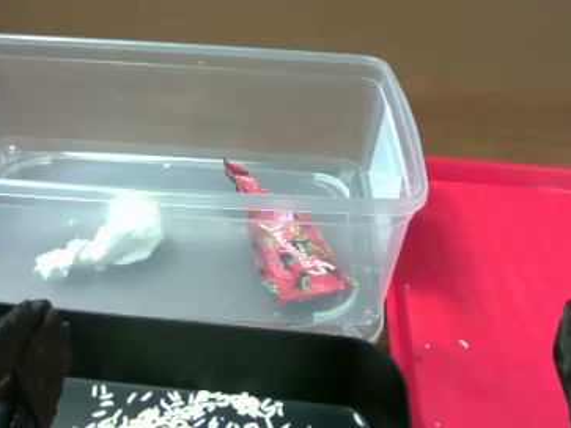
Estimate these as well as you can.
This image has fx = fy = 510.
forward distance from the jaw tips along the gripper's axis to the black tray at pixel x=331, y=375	11 centimeters
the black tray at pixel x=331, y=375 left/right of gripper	Right
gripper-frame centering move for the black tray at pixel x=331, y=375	Right: 1 centimeter, then down: 14 centimeters
